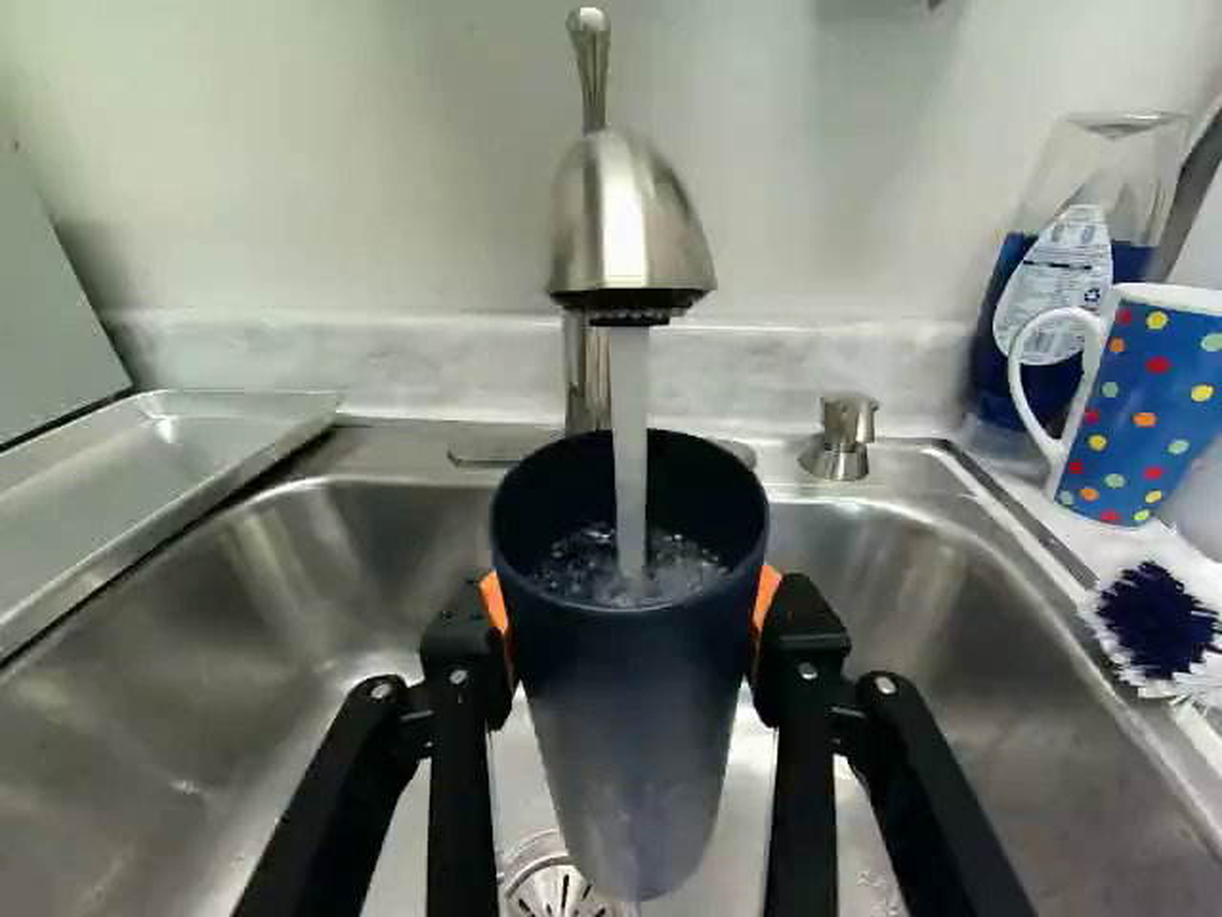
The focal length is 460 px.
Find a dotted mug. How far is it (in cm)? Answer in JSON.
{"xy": [1148, 402], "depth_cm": 26.3}
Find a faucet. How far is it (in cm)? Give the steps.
Pixel: (833, 457)
Edges: (830, 480), (846, 391)
Span in the image = √((846 - 830)² + (480 - 391)²) = 90 px
Actual span ≈ 6.8 cm
Depth = focal length · actual span / span in the image = 460 · 6.8 / 90 = 34.8 cm
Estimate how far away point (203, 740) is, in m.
0.308
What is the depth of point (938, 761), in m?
0.099
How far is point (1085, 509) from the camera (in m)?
0.309
